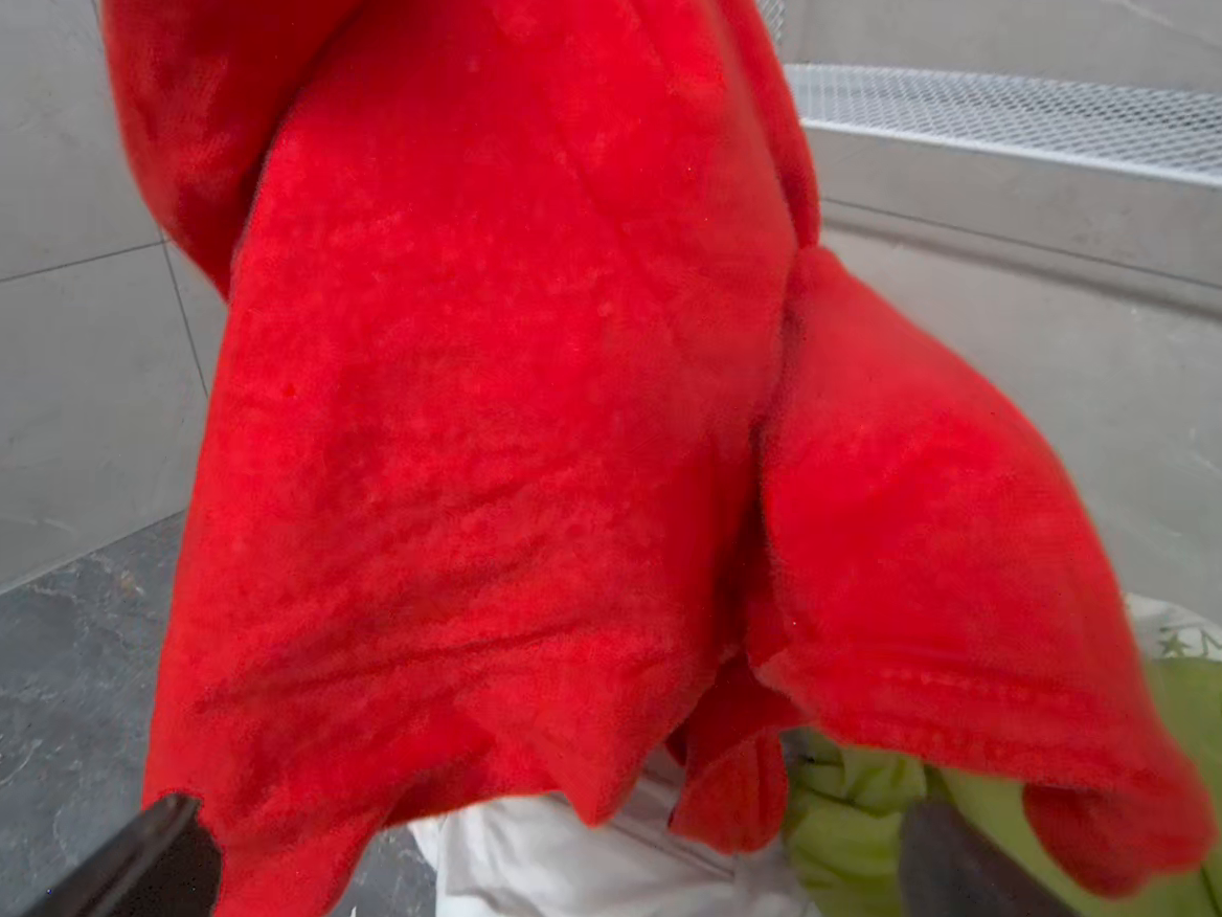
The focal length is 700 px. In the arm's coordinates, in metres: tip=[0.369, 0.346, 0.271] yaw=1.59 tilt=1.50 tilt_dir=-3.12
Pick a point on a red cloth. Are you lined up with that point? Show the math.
Red cloth: pixel (608, 496)
Spot straight below the gripper: below the picture
Gap right in the picture ≈ 0.011 m
Gap up in the picture ≈ 0.046 m
Picture right, in the arm's axes = (cos(yaw), sin(yaw)) = (cos(1.59), sin(1.59)) = (-0.019, 1.000)
Picture up, in the arm's axes = (-sin(yaw), cos(yaw)) = (-1.000, -0.019)
Move = gap right × picture right + gap up × picture up = 0.011 × (-0.019, 1.000) + 0.046 × (-1.000, -0.019) = (-0.046, 0.010) m
Target = tip + move = (0.369, 0.346) + (-0.046, 0.010) = (0.323, 0.356) m
Length of the move = √((-0.046)² + 0.010²) = 0.047 m
Lined up (within 0.02 m)? 0.047 ≥ 0.02, so no
